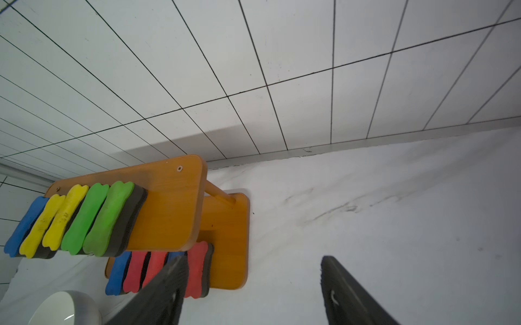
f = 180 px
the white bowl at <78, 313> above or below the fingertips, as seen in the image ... Below
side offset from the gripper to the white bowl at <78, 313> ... Left by 28.1 centimeters
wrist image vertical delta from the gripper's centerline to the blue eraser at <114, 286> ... Down by 19.5 centimeters
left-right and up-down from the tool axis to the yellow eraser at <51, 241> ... Left by 24.3 centimeters / down by 8.8 centimeters
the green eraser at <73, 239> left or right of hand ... Left
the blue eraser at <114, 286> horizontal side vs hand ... Left
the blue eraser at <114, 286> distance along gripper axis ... 10.7 centimeters
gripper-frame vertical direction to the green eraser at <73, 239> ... Down
